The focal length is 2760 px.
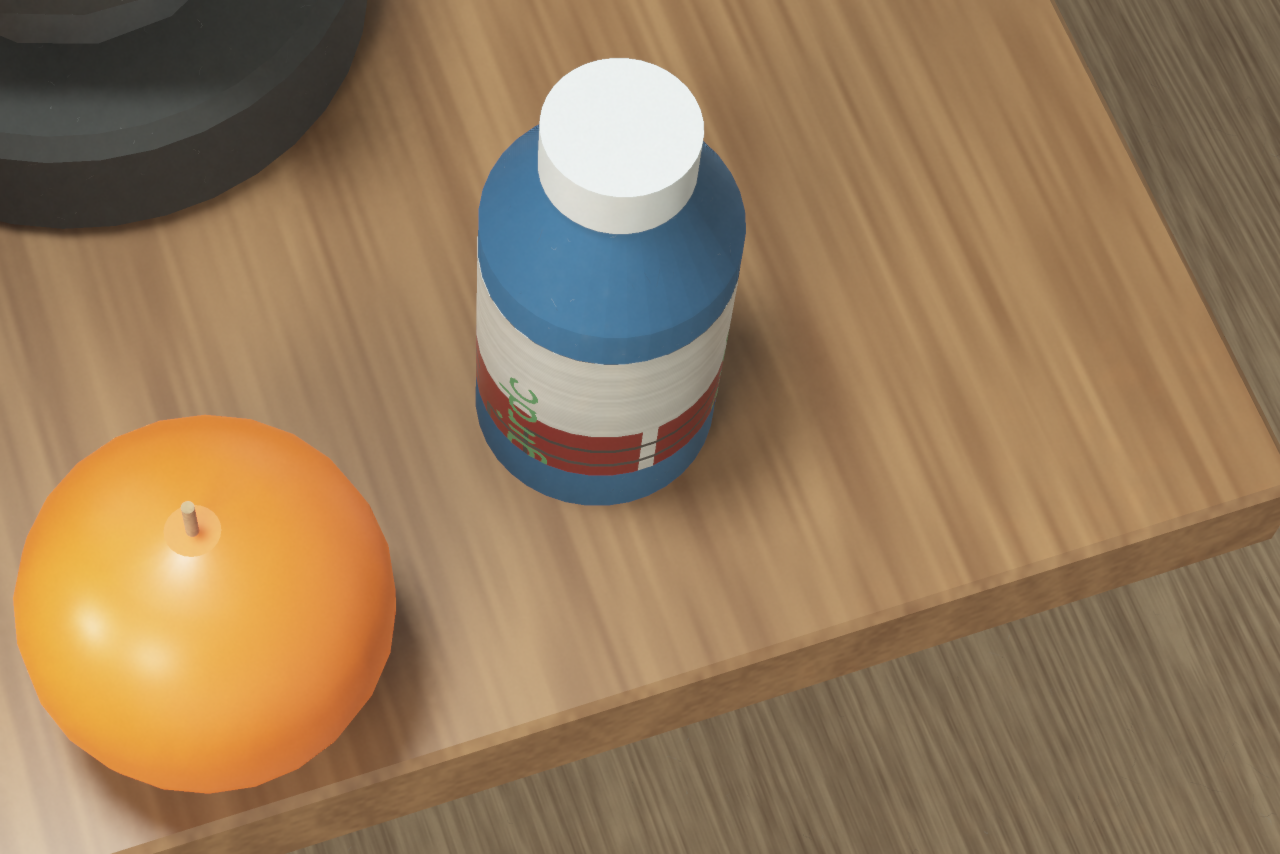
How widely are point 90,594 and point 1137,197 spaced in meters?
0.262

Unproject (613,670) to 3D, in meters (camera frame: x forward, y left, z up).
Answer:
(0.570, 0.005, -0.050)

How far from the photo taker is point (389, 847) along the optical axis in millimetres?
1404

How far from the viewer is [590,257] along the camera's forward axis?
1.678 feet

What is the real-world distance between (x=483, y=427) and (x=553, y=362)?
6.0 centimetres

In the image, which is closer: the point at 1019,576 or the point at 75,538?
the point at 75,538

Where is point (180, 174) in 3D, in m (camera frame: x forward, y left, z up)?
(0.597, 0.099, 0.055)

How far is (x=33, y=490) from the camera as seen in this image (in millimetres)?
581

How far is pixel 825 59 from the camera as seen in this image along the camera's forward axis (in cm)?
64.2

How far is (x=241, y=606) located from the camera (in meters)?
0.502

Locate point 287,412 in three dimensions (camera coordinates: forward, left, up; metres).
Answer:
(0.592, 0.076, 0.003)

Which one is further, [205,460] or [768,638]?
[768,638]

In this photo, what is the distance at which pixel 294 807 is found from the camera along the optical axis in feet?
1.820

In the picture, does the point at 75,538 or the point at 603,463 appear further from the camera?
the point at 603,463

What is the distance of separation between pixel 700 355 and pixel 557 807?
0.903m

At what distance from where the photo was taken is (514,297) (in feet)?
1.715

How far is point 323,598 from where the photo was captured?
0.510 metres

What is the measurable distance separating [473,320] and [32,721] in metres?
0.129

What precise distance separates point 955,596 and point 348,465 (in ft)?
0.433

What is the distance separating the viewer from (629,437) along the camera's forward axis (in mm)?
559

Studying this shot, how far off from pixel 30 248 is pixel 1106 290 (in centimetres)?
23.9
